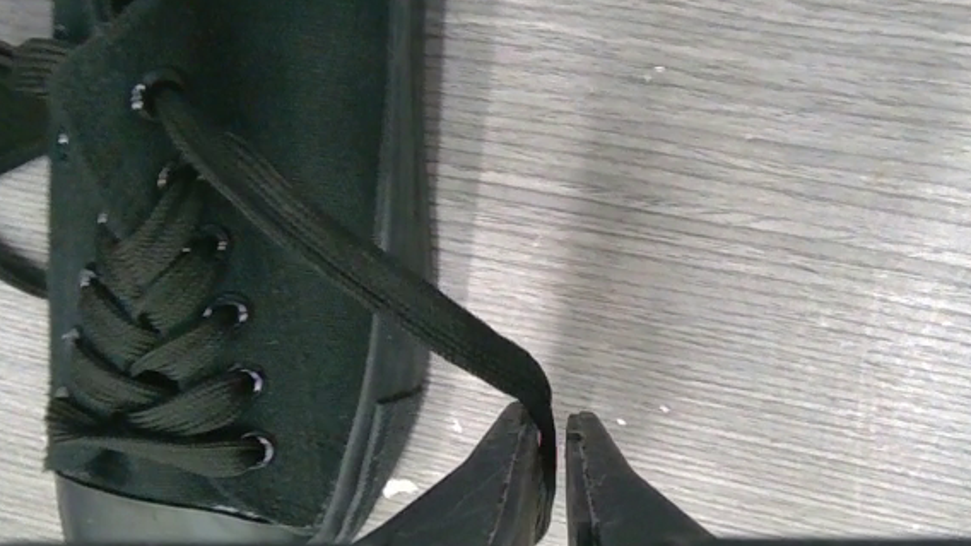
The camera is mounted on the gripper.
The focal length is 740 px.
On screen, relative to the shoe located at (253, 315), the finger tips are lower.
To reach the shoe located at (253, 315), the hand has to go left.
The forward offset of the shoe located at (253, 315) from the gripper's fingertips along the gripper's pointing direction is 2.1 cm.
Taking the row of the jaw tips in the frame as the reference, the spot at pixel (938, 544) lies below it.
